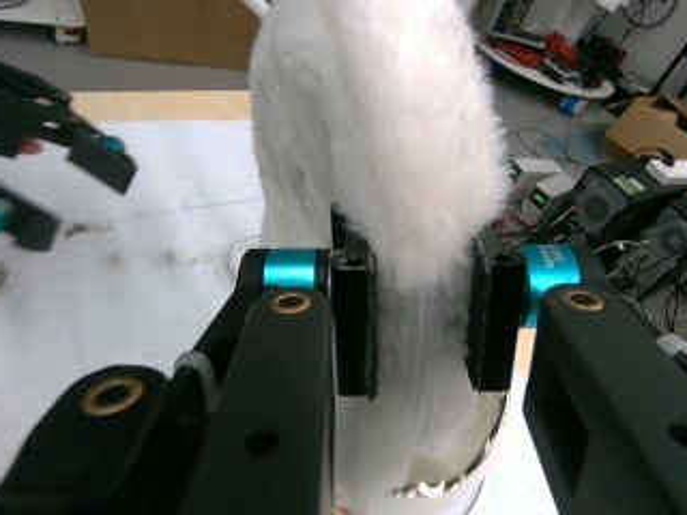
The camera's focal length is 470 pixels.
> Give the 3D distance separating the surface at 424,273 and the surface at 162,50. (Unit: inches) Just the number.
77.4
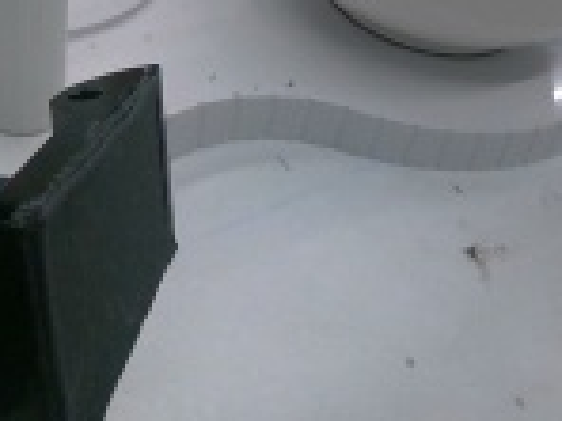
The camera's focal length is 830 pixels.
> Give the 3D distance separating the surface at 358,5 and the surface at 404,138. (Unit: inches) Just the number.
1.7
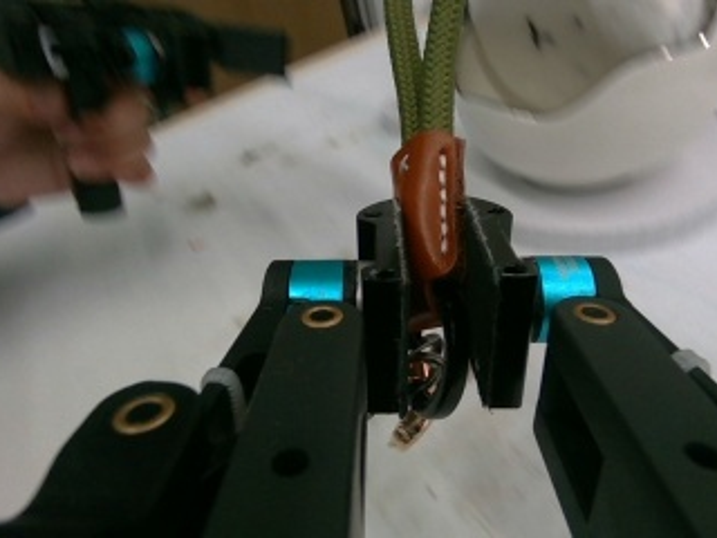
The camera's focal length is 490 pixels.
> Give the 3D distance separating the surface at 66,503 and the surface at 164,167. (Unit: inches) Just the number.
17.4
